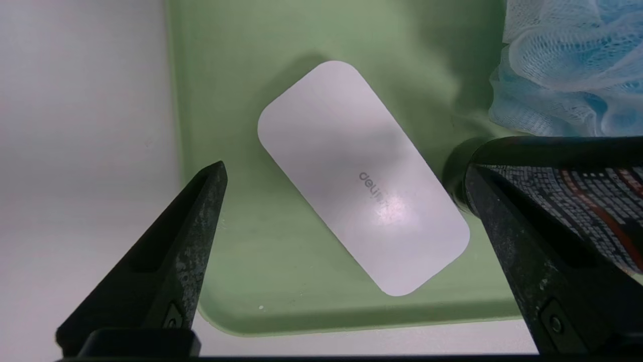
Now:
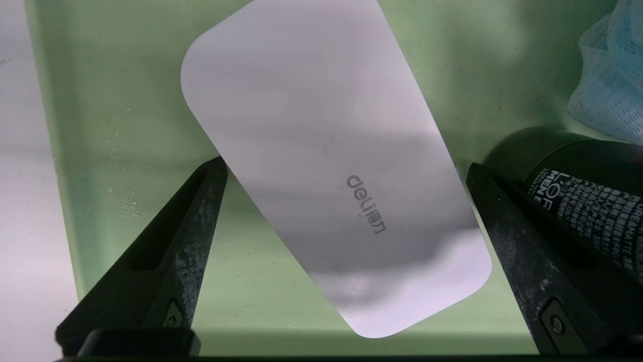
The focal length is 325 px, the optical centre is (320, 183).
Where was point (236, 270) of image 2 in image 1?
[291, 263]
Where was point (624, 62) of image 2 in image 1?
[507, 86]
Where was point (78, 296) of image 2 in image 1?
hidden
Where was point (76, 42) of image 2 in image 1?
[192, 122]
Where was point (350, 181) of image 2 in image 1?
[361, 176]
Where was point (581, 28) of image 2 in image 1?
[492, 71]
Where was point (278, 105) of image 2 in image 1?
[312, 137]
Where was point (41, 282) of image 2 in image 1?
hidden
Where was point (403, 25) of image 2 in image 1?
[379, 86]
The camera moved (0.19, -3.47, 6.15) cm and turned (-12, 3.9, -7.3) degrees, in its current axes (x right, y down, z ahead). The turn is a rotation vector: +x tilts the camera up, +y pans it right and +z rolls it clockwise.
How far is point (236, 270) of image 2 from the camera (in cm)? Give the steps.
In image 1: (291, 263)
Lens distortion: small
Corrected for the turn = (291, 263) rotated by (12, -3.9, 7.3) degrees = (264, 188)
Shift in y = 188 − 270 = -82 px
Pixels from centre = 188 − 183 = 5 px
Depth = (focal length × move down − pixels from centre × move ahead) ÷ shift = (325 × (-3.47) − 5 × 6.15) ÷ (-82) = (-1127.75 − 30.75) ÷ (-82) = -1158.5 ÷ (-82) = 14.1 cm
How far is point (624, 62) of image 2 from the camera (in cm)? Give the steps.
In image 1: (507, 86)
Lens distortion: small
Corrected for the turn = (507, 86) rotated by (12, -3.9, 7.3) degrees = (508, 37)
Shift in x = 508 − 624 = -116 px
Pixels from centre = 508 − 320 = 188 px
Depth = (focal length × move right − pixels from centre × move ahead) ÷ shift = (325 × 0.19 − 188 × 6.15) ÷ (-116) = (61.75 − 1156.2) ÷ (-116) = -1094.45 ÷ (-116) = 9.4 cm
